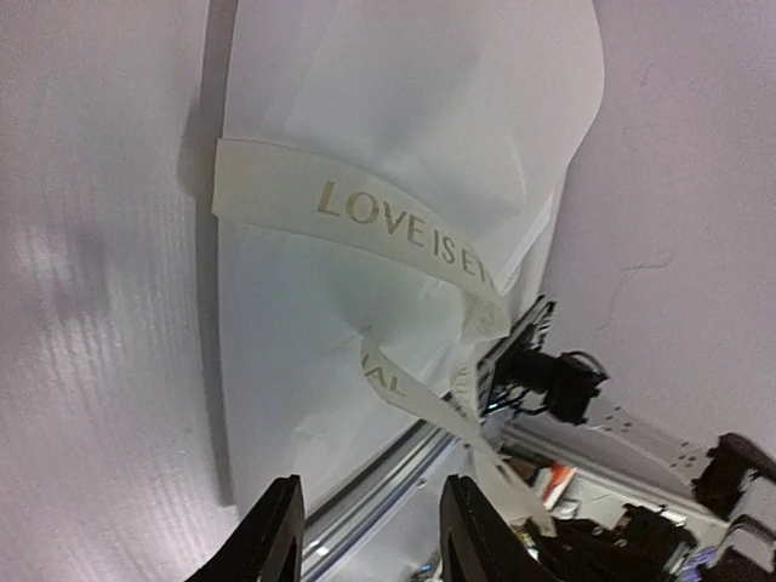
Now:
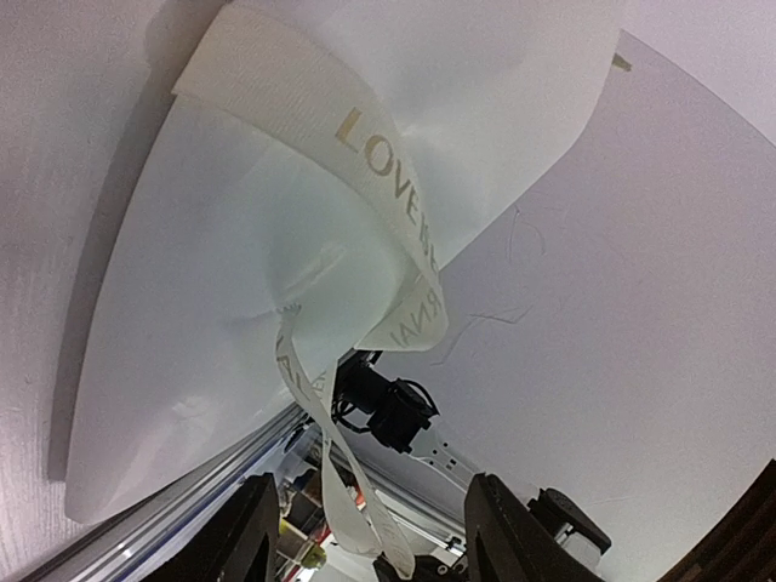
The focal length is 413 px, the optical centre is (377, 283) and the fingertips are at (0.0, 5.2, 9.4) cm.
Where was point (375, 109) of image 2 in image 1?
[346, 173]
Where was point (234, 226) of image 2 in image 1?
[296, 285]
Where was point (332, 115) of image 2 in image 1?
[310, 196]
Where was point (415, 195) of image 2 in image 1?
[417, 220]
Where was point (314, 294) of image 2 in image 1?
[378, 313]
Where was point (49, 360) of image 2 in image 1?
[199, 411]
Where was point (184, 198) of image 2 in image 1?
[251, 278]
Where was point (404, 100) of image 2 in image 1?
[386, 143]
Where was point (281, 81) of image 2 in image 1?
[267, 186]
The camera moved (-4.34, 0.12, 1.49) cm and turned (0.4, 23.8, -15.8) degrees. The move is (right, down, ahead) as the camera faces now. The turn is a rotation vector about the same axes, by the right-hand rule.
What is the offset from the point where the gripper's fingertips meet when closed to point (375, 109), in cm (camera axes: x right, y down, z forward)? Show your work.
Match in image 1: (346, 173)
Lens distortion: small
Without the rotation = (346, 173) rotated by (-0.4, -23.8, 15.8) degrees = (196, 134)
Parallax in x = 196 − 375 = -179 px
Pixels from centre = 196 − 377 = -181 px
Depth = (focal length × move right − pixels from centre × move ahead) / parallax = (413 × (-4.34) − (-181) × 1.49) / (-179) = (-1792.42 − (-269.69)) / (-179) = -1522.73 / (-179) = 8.5 cm
Right of the camera ≈ -0.1 cm
Down from the camera ≈ -3.8 cm
From the fingertips = (right, down, depth) − fingertips = (-0.1, -3.8, 8.5) − (0.0, 5.2, 9.4) = (-0.1, -9.0, -0.9) cm
Between the fingers? no
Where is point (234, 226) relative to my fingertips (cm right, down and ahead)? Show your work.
Match in image 1: (296, 285)
Lens distortion: small
Without the rotation = (296, 285) rotated by (-0.4, -23.8, 15.8) degrees = (94, 235)
Parallax in x = 94 − 234 = -140 px
Pixels from centre = 94 − 377 = -283 px
Depth = (focal length × move right − pixels from centre × move ahead) / parallax = (413 × (-4.34) − (-283) × 1.49) / (-140) = (-1792.42 − (-421.67)) / (-140) = -1370.75 / (-140) = 9.8 cm
Right of the camera ≈ -3.6 cm
Down from the camera ≈ -1.4 cm
From the fingertips = (right, down, depth) − fingertips = (-3.6, -1.4, 9.8) − (0.0, 5.2, 9.4) = (-3.6, -6.6, 0.4) cm
Between the fingers? no
